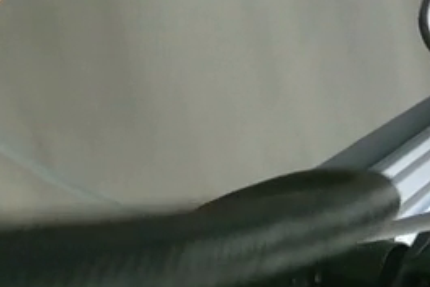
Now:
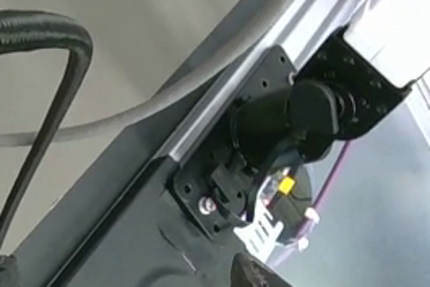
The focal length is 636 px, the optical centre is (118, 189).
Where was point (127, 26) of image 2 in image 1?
[255, 130]
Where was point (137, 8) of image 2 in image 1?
[269, 116]
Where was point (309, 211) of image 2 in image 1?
out of view
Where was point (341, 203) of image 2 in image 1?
out of view
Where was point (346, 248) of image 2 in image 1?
out of view
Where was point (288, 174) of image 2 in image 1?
out of view
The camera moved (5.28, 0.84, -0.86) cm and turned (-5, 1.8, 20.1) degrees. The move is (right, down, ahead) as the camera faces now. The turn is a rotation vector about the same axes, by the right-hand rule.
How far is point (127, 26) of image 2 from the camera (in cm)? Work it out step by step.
Match in image 1: (255, 130)
Lens distortion: small
With the camera's turn undone = (255, 130) rotated by (5, -1.8, -20.1) degrees = (198, 34)
Parallax in x = 198 − 127 = 71 px
Pixels from centre = 198 − 118 = 80 px
Depth = (focal length × move right − pixels from centre × move ahead) ÷ parallax = (636 × 5.28 − 80 × (-0.86)) ÷ 71 = (3358.08 − (-68.8)) ÷ 71 = 3426.88 ÷ 71 = 48.3 cm
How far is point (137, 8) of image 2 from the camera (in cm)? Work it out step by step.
Match in image 1: (269, 116)
Lens distortion: small
With the camera's turn undone = (269, 116) rotated by (5, -1.8, -20.1) degrees = (207, 16)
Parallax in x = 207 − 137 = 70 px
Pixels from centre = 207 − 118 = 89 px
Depth = (focal length × move right − pixels from centre × move ahead) ÷ parallax = (636 × 5.28 − 89 × (-0.86)) ÷ 70 = (3358.08 − (-76.54)) ÷ 70 = 3434.62 ÷ 70 = 49.1 cm
